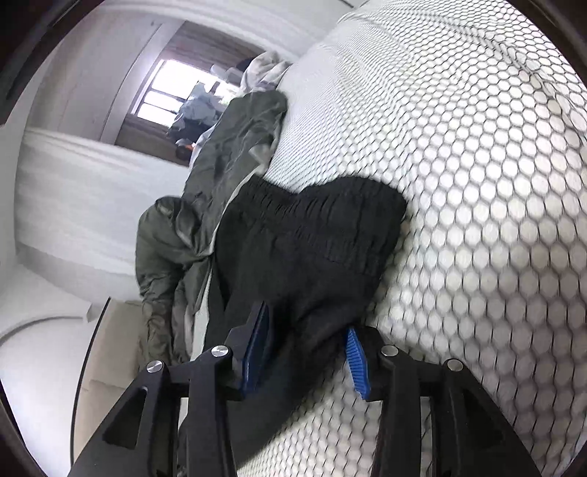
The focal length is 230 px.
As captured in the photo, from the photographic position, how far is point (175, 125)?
2.982 metres

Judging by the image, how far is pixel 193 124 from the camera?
308.3 cm

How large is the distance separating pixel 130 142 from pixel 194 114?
1286 millimetres

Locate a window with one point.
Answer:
(168, 91)

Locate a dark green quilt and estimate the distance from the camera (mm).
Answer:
(205,184), 790 mm

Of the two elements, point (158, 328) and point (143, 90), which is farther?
point (143, 90)

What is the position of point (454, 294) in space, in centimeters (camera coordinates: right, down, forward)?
(6.8, 1.9, 8.2)

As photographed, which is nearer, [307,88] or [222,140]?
[307,88]

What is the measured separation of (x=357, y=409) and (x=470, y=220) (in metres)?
0.117

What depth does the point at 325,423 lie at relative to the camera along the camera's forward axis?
11.6 centimetres

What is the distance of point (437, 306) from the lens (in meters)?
0.089

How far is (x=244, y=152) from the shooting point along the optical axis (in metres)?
0.451

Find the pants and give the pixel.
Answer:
(312, 243)

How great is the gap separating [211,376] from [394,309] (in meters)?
0.095

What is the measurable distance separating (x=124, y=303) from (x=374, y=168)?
2833 mm

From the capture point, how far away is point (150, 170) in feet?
5.195

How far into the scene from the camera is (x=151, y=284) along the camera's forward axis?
81.7 centimetres

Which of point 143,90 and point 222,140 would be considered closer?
point 222,140

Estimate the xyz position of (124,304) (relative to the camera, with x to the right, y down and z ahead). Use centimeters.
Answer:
(-203.1, 60.9, 192.8)

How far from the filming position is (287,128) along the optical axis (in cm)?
43.0
